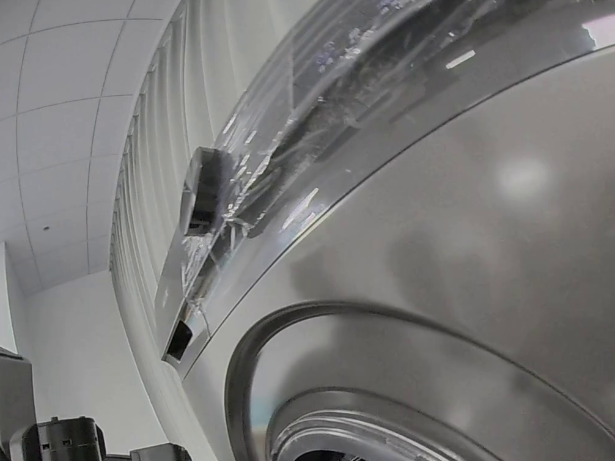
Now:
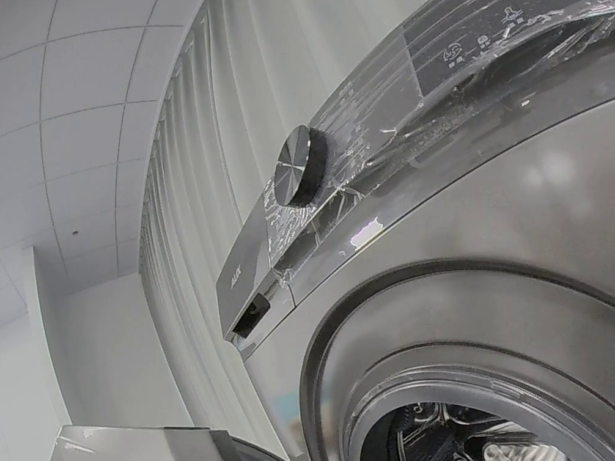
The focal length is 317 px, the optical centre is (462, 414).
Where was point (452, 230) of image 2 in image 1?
[332, 268]
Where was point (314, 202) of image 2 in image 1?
[211, 230]
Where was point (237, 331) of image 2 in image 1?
[171, 354]
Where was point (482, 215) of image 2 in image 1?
[360, 251]
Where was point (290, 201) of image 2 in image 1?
[188, 230]
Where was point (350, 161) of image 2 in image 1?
[235, 188]
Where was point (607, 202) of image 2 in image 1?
[501, 234]
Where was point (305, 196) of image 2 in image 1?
[203, 224]
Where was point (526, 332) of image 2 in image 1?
[420, 388]
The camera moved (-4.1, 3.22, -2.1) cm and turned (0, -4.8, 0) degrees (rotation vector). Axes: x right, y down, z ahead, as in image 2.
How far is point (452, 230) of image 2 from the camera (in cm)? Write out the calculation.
Same point in image 1: (332, 268)
Lens distortion: too large to triangulate
Estimated depth: about 15.2 cm
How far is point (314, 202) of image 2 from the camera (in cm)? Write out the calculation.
Same point in image 1: (211, 230)
Lens distortion: too large to triangulate
Estimated depth: about 18.1 cm
